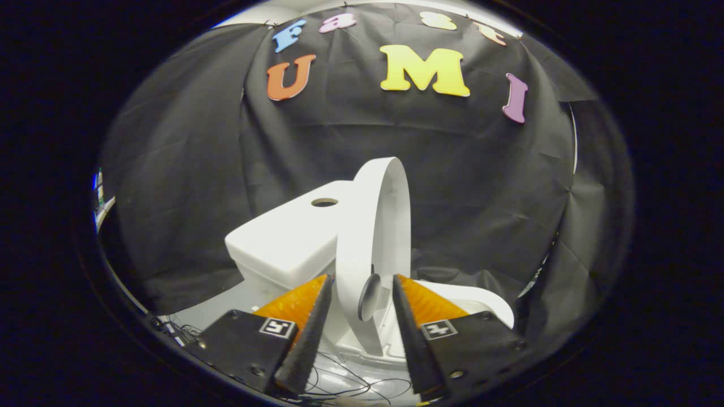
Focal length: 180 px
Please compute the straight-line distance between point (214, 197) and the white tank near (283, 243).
Straight line: 974mm.
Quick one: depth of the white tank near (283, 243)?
That's 182mm.
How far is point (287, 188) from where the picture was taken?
1025mm, roughly.
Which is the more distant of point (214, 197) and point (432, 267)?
I'd go with point (432, 267).
